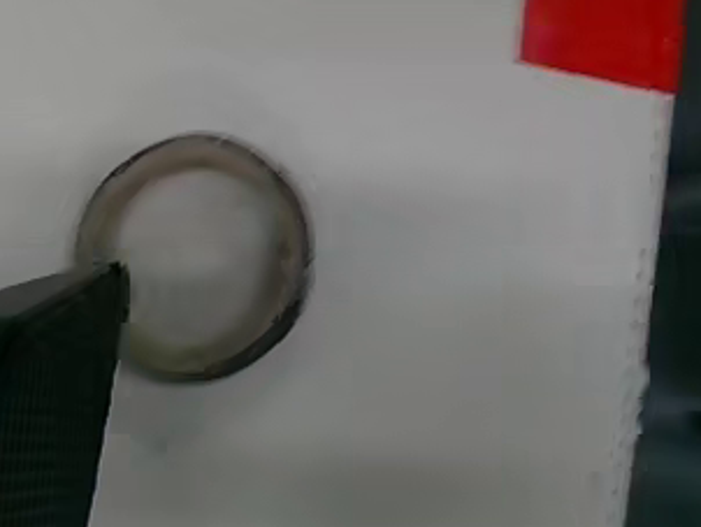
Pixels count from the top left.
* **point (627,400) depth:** 157mm
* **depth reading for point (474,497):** 154mm
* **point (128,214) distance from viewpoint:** 151mm
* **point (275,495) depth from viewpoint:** 150mm
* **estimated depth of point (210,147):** 152mm
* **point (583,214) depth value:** 156mm
